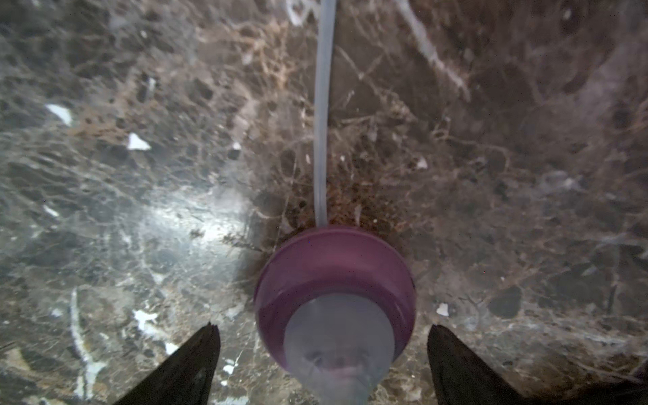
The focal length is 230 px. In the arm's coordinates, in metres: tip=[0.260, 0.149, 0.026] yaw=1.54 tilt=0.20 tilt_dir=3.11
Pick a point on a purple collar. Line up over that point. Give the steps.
Purple collar: pixel (333, 267)
Where the gripper would land: (322, 337)
Gap right in the image ≈ 0.003 m
Gap up in the image ≈ 0.035 m
Image right, in the arm's axes = (cos(yaw), sin(yaw)) = (cos(1.54), sin(1.54)) = (0.031, 1.000)
Image up, in the arm's axes = (-sin(yaw), cos(yaw)) = (-1.000, 0.031)
Move = gap right × image right + gap up × image up = 0.003 × (0.031, 1.000) + 0.035 × (-1.000, 0.031) = (-0.035, 0.004) m
Goal = tip + move = (0.260, 0.149) + (-0.035, 0.004) = (0.225, 0.153) m
Length of the move = √((-0.035)² + 0.004²) = 0.035 m
Lined up before moving (within 0.02 m)? 0.035 ≥ 0.02, so no
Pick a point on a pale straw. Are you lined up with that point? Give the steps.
Pale straw: pixel (321, 105)
Where the gripper would land: (322, 337)
Gap right in the image ≈ -0.002 m
Gap up in the image ≈ 0.087 m
Image right, in the arm's axes = (cos(yaw), sin(yaw)) = (cos(1.54), sin(1.54)) = (0.031, 1.000)
Image up, in the arm's axes = (-sin(yaw), cos(yaw)) = (-1.000, 0.031)
Move = gap right × image right + gap up × image up = -0.002 × (0.031, 1.000) + 0.087 × (-1.000, 0.031) = (-0.087, 0.001) m
Goal = tip + move = (0.260, 0.149) + (-0.087, 0.001) = (0.173, 0.150) m
Length of the move = √((-0.087)² + 0.001²) = 0.087 m
Lined up (within 0.02 m)? 0.087 ≥ 0.02, so no
